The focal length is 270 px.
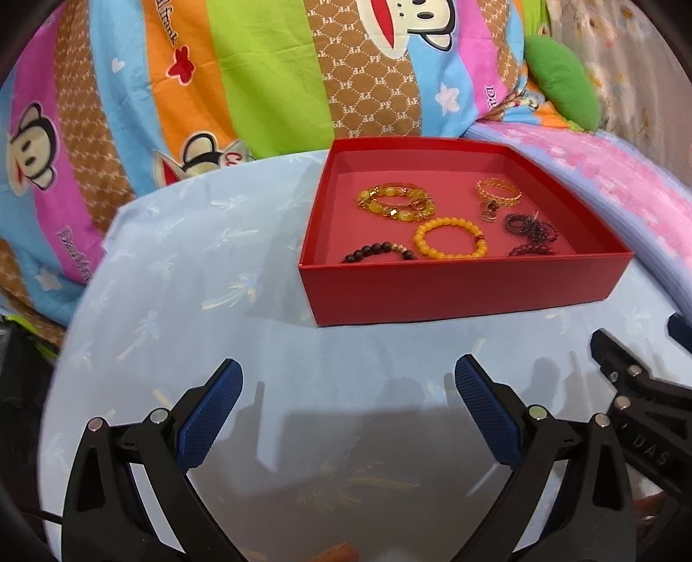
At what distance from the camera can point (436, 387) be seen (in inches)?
5.01

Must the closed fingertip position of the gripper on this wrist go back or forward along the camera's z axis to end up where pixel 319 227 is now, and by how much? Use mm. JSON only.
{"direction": "forward", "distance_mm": 54}

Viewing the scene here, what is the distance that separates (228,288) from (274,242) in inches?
2.45

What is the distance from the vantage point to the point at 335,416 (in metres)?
0.12

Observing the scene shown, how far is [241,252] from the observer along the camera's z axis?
231mm

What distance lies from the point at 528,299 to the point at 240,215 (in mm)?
290

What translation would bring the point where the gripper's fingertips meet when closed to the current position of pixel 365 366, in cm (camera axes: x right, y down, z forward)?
(1.1, 1.3, 1.1)

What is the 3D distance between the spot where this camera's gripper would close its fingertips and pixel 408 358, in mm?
38

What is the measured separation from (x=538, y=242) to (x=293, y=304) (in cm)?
21.5

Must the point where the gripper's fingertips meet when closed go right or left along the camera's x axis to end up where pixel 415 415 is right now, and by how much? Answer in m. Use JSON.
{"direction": "right", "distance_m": 0.035}

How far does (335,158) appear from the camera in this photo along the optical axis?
0.990 ft

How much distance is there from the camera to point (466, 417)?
11.2 centimetres

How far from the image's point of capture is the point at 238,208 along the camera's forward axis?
0.30 metres

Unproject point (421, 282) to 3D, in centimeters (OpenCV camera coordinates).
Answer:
(3.8, 0.1, 13.1)

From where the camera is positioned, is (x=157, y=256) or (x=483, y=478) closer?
(x=483, y=478)

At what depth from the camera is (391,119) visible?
1.122 ft

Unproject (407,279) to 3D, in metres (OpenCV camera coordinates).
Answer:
(0.030, 0.000, 0.130)

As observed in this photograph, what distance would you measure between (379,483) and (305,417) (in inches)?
1.99

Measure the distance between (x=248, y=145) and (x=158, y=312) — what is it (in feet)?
0.91

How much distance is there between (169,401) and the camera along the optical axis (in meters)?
0.13

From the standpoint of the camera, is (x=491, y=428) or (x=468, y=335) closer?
(x=491, y=428)

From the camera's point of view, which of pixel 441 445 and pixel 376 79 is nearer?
pixel 441 445

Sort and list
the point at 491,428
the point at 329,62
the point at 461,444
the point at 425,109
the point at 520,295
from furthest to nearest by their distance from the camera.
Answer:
the point at 425,109, the point at 329,62, the point at 520,295, the point at 461,444, the point at 491,428

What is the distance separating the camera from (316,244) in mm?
169

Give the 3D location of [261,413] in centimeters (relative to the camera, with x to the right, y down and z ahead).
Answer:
(-4.5, 7.1, 12.6)

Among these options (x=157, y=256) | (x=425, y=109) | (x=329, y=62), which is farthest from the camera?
(x=425, y=109)

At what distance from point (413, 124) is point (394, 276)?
0.34m
